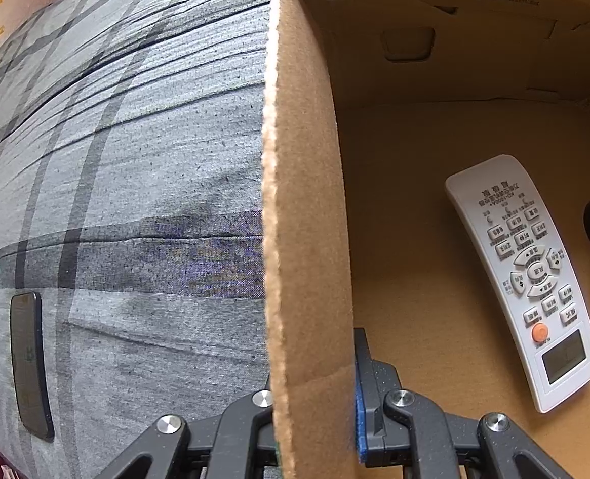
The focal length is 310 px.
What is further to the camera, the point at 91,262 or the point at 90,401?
the point at 91,262

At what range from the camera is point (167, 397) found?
0.559 feet

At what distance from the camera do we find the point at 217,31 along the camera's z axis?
0.272 m

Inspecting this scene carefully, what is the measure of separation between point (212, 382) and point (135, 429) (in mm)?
81

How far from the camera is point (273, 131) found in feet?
0.223

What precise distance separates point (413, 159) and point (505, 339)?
11.6cm

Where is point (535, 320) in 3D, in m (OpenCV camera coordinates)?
(0.115, 0.038, 0.113)

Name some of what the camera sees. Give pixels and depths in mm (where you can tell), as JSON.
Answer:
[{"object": "bedspread", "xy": [107, 136], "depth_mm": 264}, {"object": "white remote", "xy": [525, 278], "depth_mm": 119}, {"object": "box wall", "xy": [305, 212], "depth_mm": 72}, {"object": "dark phone", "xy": [31, 364]}]

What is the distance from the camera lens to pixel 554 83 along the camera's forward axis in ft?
0.460

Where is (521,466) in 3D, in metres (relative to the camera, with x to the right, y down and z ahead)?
(0.051, 0.053, 0.043)

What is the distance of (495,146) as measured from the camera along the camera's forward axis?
16.0 cm

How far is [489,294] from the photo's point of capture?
0.457ft

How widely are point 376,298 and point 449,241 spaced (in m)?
0.051

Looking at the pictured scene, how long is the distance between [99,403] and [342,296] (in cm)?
22.3

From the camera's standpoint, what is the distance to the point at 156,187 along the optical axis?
0.727 ft

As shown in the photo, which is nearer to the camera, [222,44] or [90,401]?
[90,401]

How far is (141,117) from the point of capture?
0.841 ft

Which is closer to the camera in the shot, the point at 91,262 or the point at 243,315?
the point at 243,315
